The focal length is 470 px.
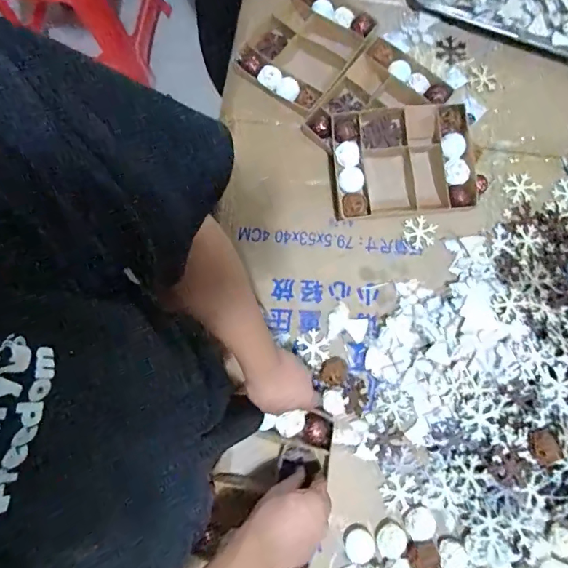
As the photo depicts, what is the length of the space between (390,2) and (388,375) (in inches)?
25.46

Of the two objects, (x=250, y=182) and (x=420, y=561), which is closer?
(x=420, y=561)

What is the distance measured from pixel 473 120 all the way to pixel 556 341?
37.2 cm

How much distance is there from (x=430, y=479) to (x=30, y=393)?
62.1 cm

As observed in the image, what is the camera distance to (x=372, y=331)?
736mm

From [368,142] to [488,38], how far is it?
319 mm

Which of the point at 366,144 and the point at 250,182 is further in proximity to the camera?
the point at 250,182

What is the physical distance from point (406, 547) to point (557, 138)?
667 millimetres

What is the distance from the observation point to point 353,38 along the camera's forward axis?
75.3cm

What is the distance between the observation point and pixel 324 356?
2.409ft

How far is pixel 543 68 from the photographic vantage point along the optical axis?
2.488 feet

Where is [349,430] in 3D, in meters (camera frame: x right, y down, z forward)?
(0.099, 0.213, 0.717)

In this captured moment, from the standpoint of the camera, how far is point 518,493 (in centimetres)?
64.9

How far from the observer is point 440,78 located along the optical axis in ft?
2.444

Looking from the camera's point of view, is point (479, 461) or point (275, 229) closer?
point (479, 461)

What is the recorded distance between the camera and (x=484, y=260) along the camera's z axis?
0.727m

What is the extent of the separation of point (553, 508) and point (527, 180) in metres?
0.482

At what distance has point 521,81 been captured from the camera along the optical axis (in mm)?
762

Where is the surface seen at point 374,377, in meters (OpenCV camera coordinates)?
(0.139, 0.137, 0.720)

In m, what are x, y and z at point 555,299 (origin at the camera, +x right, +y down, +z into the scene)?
(0.406, 0.021, 0.691)

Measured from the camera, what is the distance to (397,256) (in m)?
0.752
